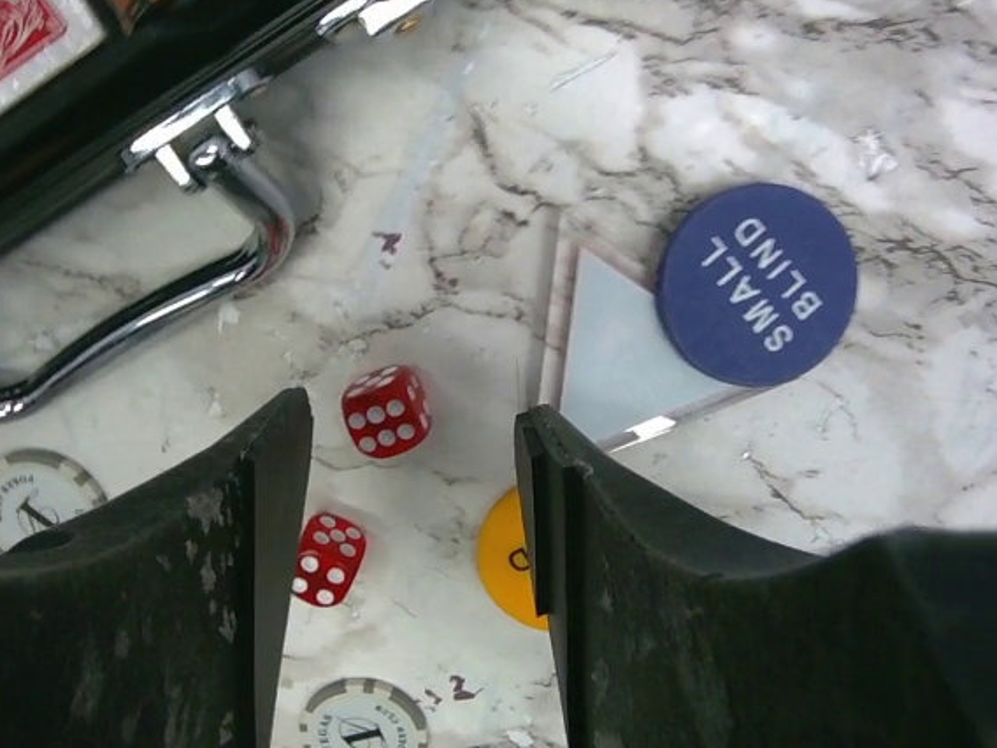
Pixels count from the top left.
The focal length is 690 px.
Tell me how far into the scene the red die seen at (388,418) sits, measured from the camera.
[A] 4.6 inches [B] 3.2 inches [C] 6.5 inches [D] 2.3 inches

[C]

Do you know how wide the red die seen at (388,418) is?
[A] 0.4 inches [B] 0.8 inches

[B]

